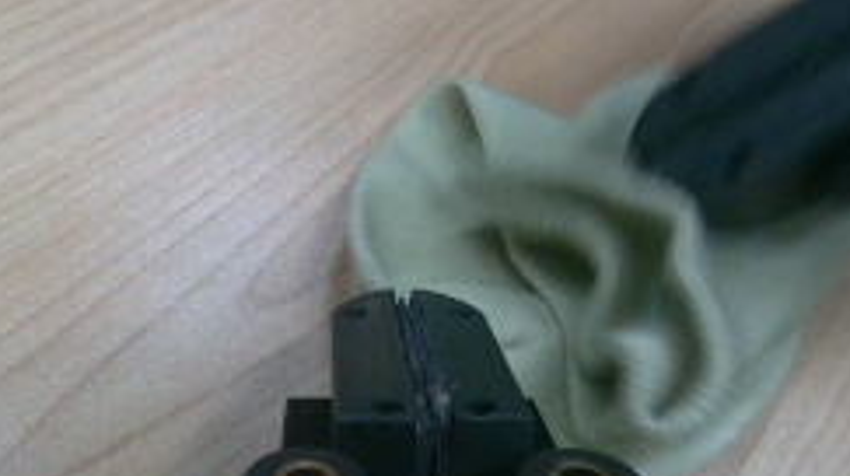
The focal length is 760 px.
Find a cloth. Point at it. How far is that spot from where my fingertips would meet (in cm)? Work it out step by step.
Where the fingertips would meet: at (393, 383), depth ≈ 11.4 cm
Cloth: at (645, 309), depth ≈ 9.9 cm
Ahead = object depth - fingertip depth = 9.9 - 11.4 = -1.5 cm
Right of the fingertips ≈ 3.2 cm
Down from the fingertips ≈ -1.1 cm
Distance = √(ahead² + right² + down²) = √((-1.5)² + 3.2² + (-1.1)²) = 3.7 cm
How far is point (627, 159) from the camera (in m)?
0.10
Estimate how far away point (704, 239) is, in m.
0.10
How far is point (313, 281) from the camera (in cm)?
12.2
